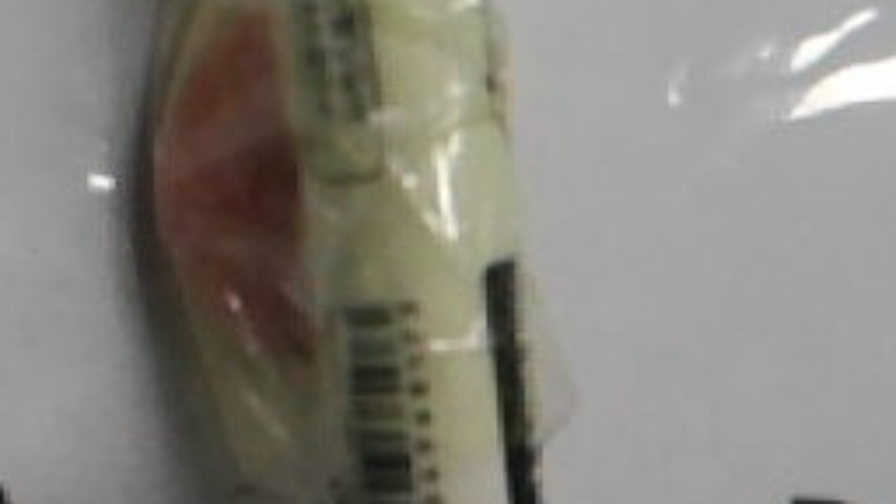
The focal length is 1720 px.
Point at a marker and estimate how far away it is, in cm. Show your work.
Pixel: (397, 124)
Edge pixels: (305, 197), (514, 172)
Apparent span = sqrt((514 - 305)**2 + (197 - 172)**2) = 210 px
Real span ~ 1.5 cm
Distance from the camera = focal length * real span / apparent span = 1720 * 1.5 / 210 = 12.3 cm
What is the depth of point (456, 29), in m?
0.121
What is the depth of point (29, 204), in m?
0.126
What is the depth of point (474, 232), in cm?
12.0
